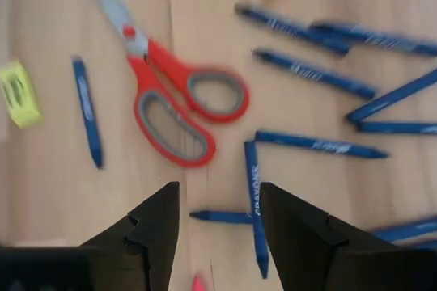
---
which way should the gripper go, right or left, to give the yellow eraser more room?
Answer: right
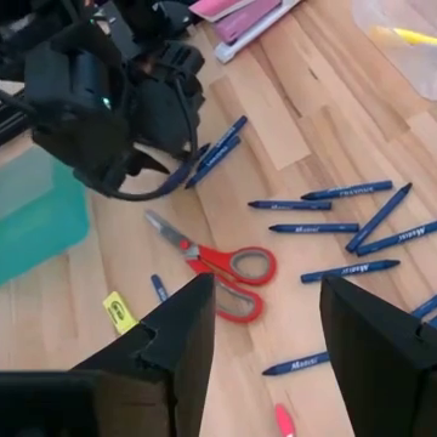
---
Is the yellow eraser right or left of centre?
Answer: left
